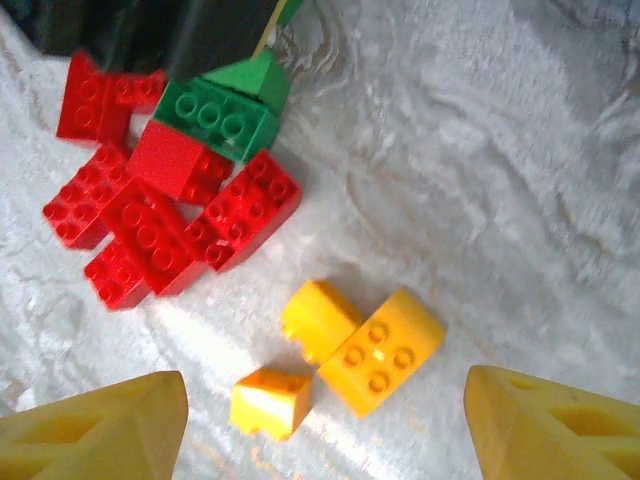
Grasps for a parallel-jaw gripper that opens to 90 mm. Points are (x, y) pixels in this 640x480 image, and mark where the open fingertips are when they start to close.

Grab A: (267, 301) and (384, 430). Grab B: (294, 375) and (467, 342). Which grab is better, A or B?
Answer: A

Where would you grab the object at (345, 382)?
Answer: [[302, 267], [421, 392]]

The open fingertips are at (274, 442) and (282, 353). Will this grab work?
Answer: Yes

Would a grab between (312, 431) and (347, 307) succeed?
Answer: No

